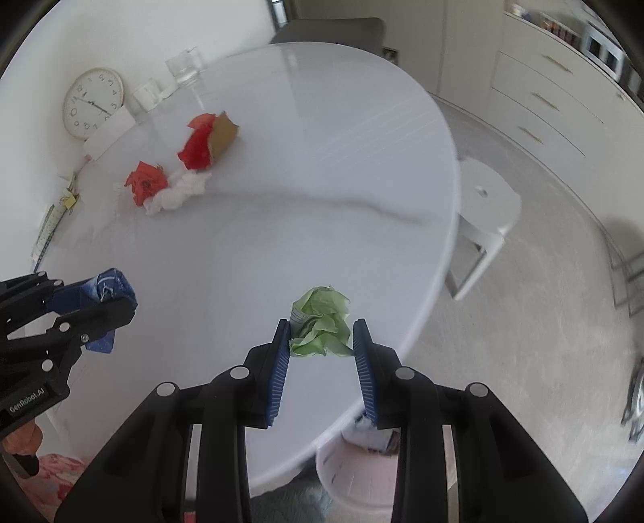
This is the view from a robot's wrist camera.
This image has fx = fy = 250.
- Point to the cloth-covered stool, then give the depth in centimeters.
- I don't see any cloth-covered stool in this image.
- Give a pixel on a pale bin, and its distance along the optical axis in centimeters.
- column 362, row 463, 44.4cm
- Distance from the white stool at column 483, row 201 to point column 287, row 274?
- 64.7cm
- Find any cup and give the pixel.
- column 147, row 96
- Tell me which of point column 374, row 365 and point column 428, row 183 sits nearer to the lens.
- point column 374, row 365
